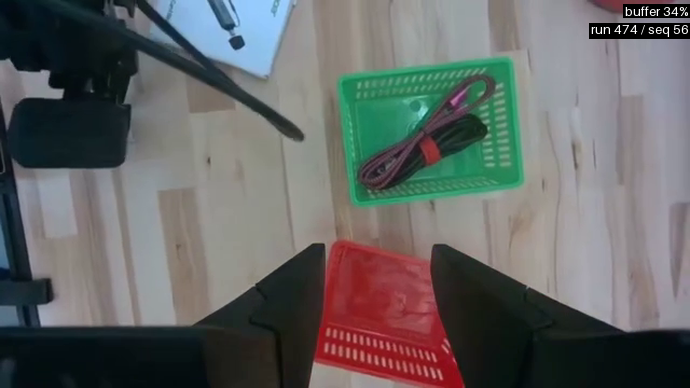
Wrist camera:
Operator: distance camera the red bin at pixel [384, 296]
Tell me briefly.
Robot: 0.37 m or so.
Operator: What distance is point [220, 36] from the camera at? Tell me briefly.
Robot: Depth: 0.33 m.
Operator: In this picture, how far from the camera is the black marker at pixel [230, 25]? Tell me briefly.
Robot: About 0.33 m.
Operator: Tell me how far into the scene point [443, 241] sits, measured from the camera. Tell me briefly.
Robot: Depth: 0.37 m.
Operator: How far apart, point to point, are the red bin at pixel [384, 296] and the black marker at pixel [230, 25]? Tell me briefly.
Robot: Best guess: 0.31 m.
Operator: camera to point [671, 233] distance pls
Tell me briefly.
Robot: I'd say 0.37 m.
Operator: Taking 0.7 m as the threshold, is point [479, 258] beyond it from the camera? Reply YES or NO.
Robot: NO
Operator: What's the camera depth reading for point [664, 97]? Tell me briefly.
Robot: Point [664, 97] sits about 0.36 m away.
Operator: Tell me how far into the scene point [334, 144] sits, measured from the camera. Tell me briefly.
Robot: The camera is 0.36 m from point [334, 144].
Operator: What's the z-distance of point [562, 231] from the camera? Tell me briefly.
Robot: The depth is 0.37 m.
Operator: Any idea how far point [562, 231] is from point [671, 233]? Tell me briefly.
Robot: Around 0.12 m.
